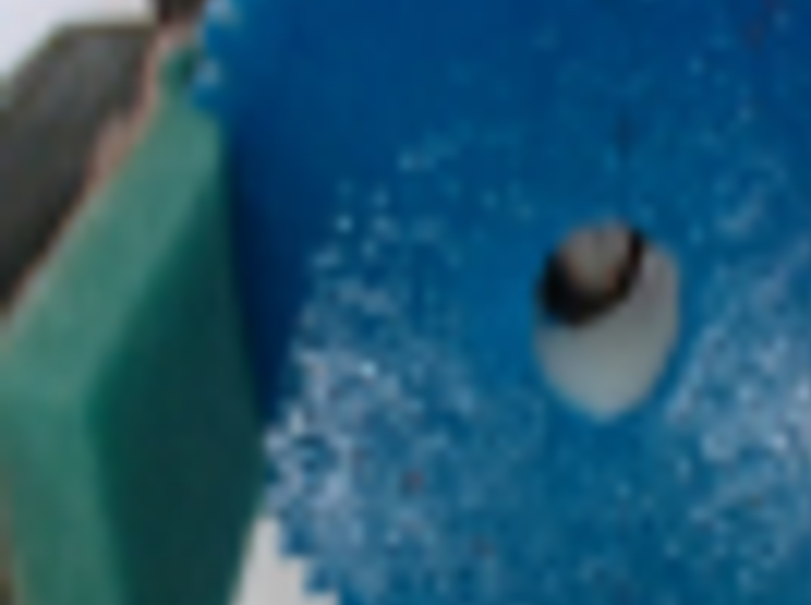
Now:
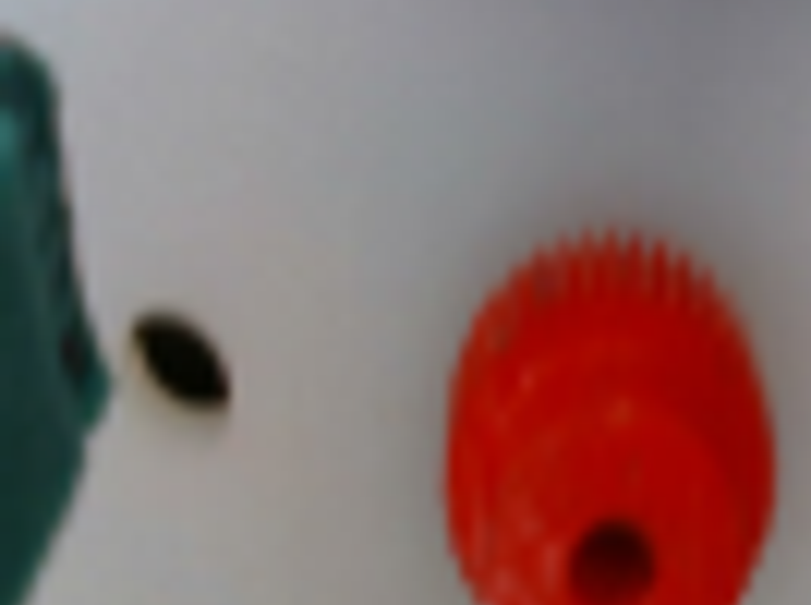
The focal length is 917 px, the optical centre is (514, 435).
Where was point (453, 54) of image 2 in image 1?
out of view
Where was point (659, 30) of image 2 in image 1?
out of view
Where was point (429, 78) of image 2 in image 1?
out of view
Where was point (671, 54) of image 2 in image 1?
out of view
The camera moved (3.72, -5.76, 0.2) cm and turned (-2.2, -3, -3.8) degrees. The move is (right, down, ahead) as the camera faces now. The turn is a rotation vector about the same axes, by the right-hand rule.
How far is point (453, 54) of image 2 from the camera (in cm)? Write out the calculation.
Match in image 1: out of view, so can't triangulate
Depth by eye: about 19.5 cm
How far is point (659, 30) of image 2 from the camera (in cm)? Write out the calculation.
Match in image 1: out of view, so can't triangulate
Depth by eye: about 19.0 cm
